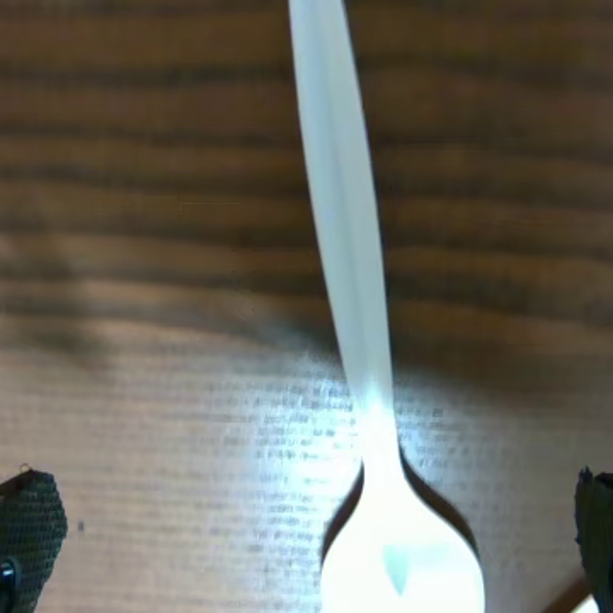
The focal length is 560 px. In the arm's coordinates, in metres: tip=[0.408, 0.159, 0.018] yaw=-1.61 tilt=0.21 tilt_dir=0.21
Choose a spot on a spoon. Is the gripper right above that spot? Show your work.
Spoon: pixel (401, 564)
Going straight down, the gripper lands at: (315, 425)
Error right in the image ≈ 0.020 m
Error up in the image ≈ -0.034 m
Image right, in the arm's axes = (cos(yaw), sin(yaw)) = (cos(-1.61), sin(-1.61)) = (-0.039, -0.999)
Image up, in the arm's axes = (-sin(yaw), cos(yaw)) = (0.999, -0.039)
Move = error right × image right + error up × image up = 0.020 × (-0.039, -0.999) + (-0.034) × (0.999, -0.039) = (-0.035, -0.019) m
Target = tip + move = (0.408, 0.159) + (-0.035, -0.019) = (0.373, 0.140) m
Distance to move = √((-0.035)² + (-0.019)²) = 0.040 m
Lined up (within 0.02 m)? 0.040 ≥ 0.02, so no
